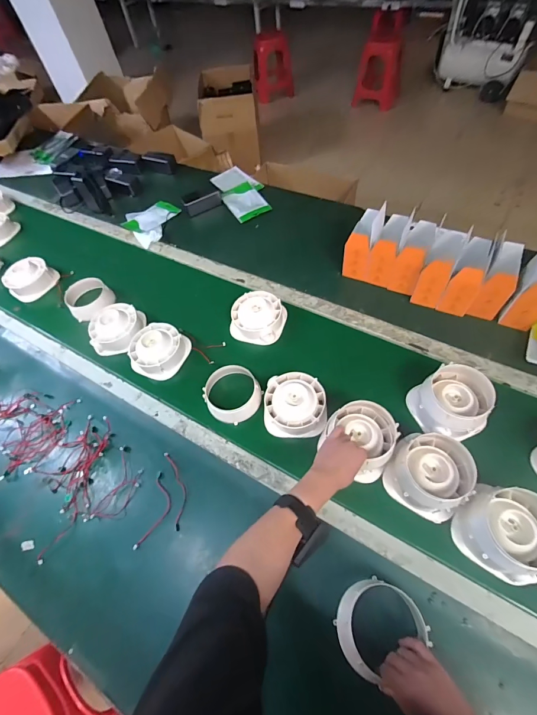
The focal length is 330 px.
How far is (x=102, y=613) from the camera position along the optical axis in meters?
0.572

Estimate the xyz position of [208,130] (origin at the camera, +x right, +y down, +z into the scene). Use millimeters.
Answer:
(-396, -1498, 2194)

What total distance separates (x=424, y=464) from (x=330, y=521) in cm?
20.3

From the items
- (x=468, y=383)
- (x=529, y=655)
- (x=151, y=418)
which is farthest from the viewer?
(x=151, y=418)

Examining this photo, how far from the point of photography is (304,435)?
27.44 inches

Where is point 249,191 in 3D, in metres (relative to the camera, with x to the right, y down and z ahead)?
(-0.064, -0.570, 1.141)

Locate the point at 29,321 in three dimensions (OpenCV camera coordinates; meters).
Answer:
(-0.690, -0.103, 0.959)

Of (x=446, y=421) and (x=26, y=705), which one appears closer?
(x=446, y=421)

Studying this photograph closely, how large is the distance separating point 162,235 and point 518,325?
101.9 centimetres

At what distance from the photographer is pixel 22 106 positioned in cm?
136.7

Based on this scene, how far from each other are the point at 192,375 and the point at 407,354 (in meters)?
0.503

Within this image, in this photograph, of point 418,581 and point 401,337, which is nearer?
point 418,581

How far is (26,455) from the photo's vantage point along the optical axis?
743 mm

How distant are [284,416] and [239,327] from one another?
0.266 meters

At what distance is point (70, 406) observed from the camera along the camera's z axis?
0.792m

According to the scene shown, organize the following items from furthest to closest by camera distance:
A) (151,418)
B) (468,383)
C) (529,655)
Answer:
(151,418) → (468,383) → (529,655)

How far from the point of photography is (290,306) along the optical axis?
88.5 cm

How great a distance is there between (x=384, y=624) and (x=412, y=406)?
0.388 meters

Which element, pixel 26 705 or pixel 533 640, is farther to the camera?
pixel 26 705

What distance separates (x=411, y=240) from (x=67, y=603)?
1.031 metres

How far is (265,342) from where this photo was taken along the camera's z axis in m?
0.837

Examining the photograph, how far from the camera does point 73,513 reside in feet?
2.180

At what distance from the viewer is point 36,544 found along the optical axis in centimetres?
63.7
